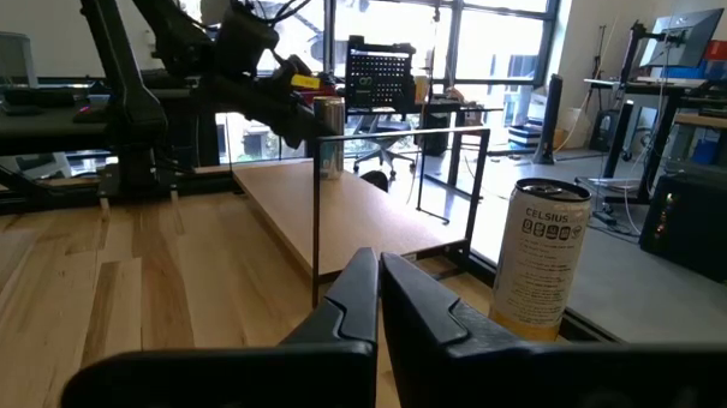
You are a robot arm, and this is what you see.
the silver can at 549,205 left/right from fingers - Right by 5.3in.
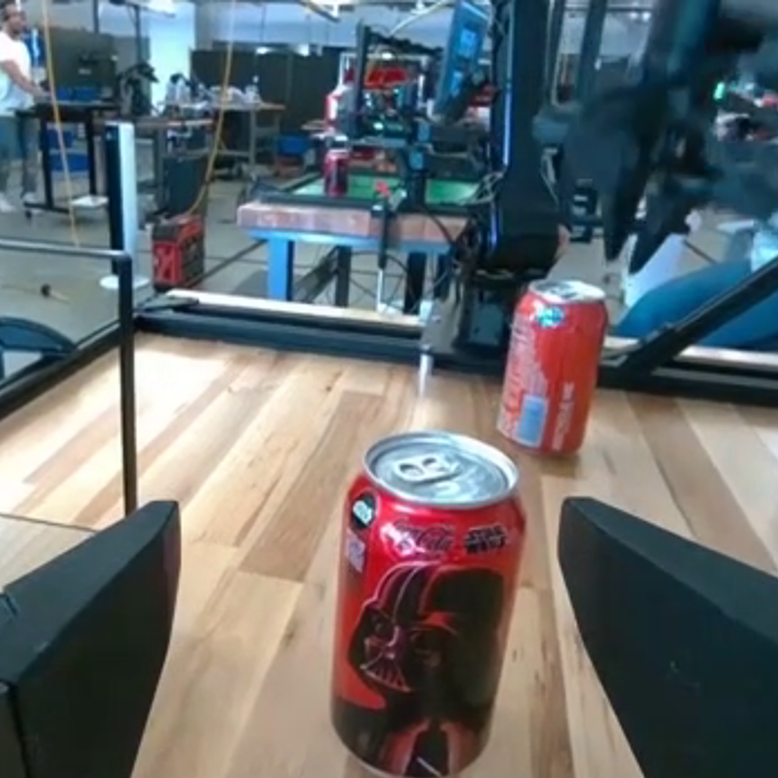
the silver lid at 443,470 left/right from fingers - Right by 1.4in.
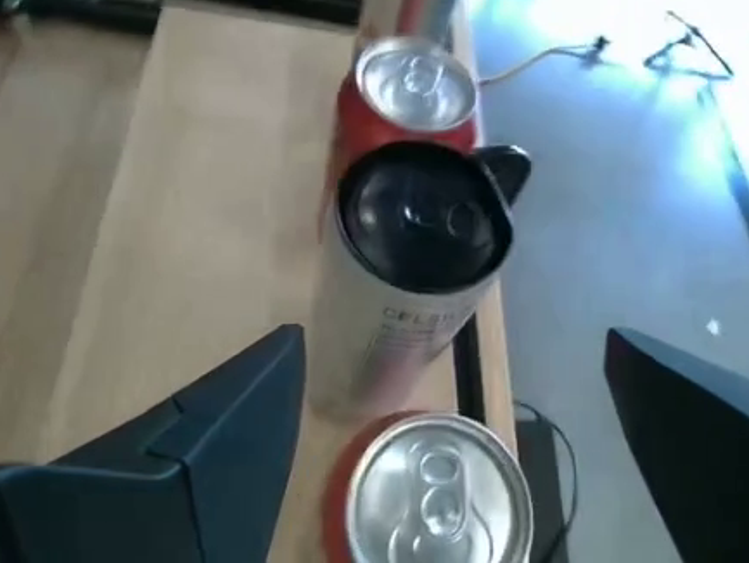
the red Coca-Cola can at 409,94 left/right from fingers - Left by 0.6in.
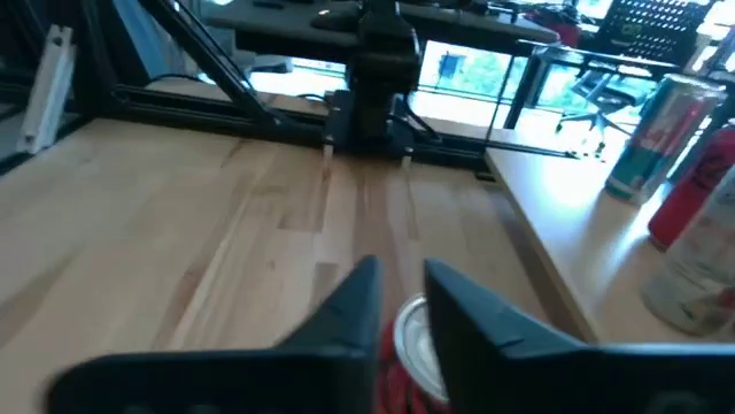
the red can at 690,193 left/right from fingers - Right by 10.8in.
